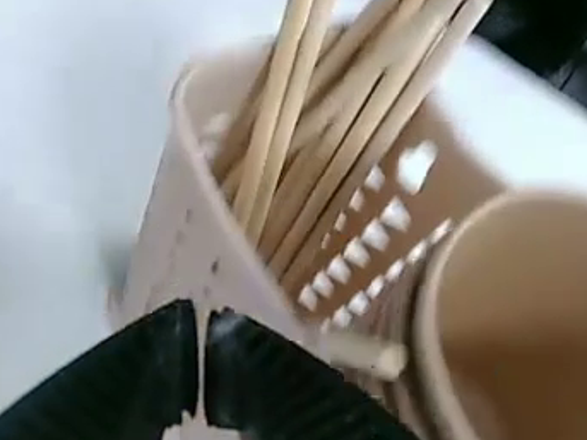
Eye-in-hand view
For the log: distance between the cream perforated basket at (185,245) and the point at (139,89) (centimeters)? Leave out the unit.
18.1

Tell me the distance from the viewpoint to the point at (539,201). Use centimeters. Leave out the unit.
17.0

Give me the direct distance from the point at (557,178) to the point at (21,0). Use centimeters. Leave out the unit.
29.0

